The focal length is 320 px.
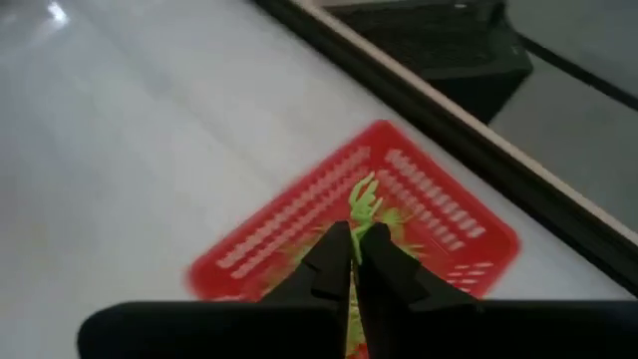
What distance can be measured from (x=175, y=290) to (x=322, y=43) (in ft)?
0.786

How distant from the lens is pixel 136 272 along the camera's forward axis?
22.6 cm

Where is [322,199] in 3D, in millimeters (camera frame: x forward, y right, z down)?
(216, -2, 13)

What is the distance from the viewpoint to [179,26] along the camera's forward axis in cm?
32.1

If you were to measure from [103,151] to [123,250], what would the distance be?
0.090m

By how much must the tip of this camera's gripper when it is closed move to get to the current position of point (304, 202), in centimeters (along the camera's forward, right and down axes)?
(9.4, -2.3, -0.4)

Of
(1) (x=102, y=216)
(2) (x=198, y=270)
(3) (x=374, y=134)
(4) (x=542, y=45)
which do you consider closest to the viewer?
(2) (x=198, y=270)

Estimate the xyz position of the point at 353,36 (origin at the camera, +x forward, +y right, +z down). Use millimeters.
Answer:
(302, 27, -135)

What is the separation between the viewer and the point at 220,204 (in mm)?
243

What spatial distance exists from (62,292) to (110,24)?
0.256 meters

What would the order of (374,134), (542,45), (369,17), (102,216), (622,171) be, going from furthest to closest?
(542,45) → (622,171) → (369,17) → (102,216) → (374,134)

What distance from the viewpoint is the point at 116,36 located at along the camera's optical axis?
0.314 metres

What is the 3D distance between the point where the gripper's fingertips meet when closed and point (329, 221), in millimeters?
126

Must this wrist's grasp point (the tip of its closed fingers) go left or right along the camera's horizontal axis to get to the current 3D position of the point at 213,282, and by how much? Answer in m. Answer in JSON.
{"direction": "left", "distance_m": 0.072}

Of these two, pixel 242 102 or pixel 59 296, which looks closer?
pixel 59 296

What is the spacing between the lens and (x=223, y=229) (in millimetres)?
235

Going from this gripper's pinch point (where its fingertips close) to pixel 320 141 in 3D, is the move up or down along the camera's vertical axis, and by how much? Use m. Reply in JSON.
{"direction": "up", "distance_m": 0.050}

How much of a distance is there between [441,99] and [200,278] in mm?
235

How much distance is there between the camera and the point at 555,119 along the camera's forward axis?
47.22 inches

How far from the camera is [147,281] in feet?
0.733

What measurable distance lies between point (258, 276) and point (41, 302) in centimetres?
15.0

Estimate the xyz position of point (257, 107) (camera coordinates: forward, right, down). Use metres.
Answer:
(0.288, -0.060, -0.065)

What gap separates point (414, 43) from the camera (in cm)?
68.1

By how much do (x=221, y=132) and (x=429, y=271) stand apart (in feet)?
0.787

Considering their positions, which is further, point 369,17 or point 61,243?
point 369,17

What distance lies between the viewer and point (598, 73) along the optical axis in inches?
49.72

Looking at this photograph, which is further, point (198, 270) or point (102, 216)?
point (102, 216)
